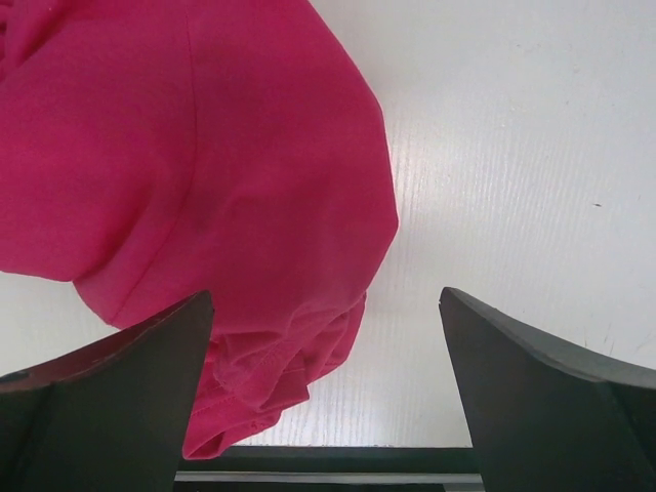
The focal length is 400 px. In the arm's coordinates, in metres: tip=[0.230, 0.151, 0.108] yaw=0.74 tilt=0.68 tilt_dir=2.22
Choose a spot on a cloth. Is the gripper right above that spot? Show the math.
Cloth: pixel (192, 144)
Going straight down, the gripper lands at: (320, 272)
Offset right in the image ≈ -0.054 m
Offset up in the image ≈ 0.058 m
Image right, in the arm's axes = (cos(yaw), sin(yaw)) = (cos(0.74), sin(0.74)) = (0.738, 0.674)
Image up, in the arm's axes = (-sin(yaw), cos(yaw)) = (-0.674, 0.738)
Move = offset right × image right + offset up × image up = -0.054 × (0.738, 0.674) + 0.058 × (-0.674, 0.738) = (-0.079, 0.006) m
New position = tip + move = (0.230, 0.151) + (-0.079, 0.006) = (0.151, 0.157) m
Length of the move = √((-0.079)² + 0.006²) = 0.079 m
Lined up (within 0.02 m)? 0.079 ≥ 0.02, so no
